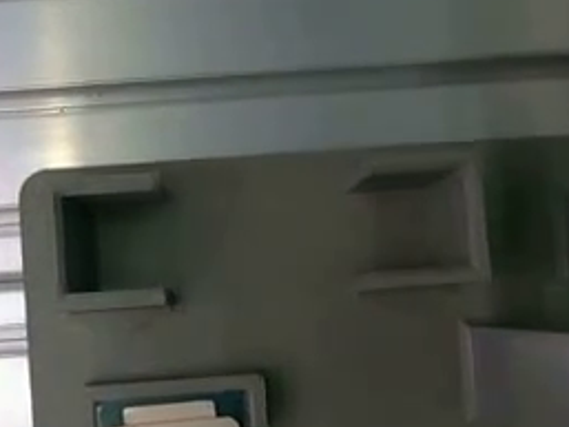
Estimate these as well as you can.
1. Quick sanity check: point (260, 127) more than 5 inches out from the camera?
Yes.
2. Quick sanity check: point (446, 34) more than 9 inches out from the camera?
Yes.
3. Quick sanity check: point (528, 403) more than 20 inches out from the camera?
No.
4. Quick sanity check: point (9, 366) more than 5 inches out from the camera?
Yes.
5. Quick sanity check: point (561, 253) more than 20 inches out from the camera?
No.
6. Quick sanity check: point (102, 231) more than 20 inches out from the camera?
No.
